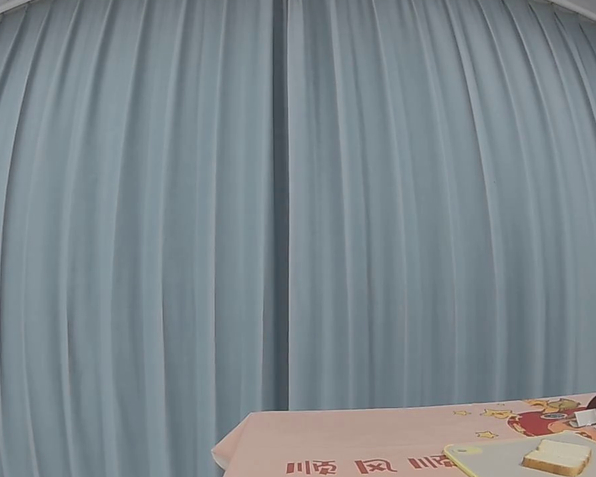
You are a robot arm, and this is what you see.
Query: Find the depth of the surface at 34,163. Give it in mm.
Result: Estimated at 1291 mm.
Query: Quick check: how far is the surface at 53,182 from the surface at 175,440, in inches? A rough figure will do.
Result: They're about 46 in apart.
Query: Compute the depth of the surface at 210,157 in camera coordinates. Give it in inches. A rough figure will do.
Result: The depth is 51 in.
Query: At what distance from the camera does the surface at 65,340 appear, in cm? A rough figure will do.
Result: Maybe 111 cm.
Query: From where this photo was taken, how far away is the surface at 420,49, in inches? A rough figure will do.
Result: I'd say 61 in.
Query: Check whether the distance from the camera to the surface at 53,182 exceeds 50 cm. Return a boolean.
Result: True
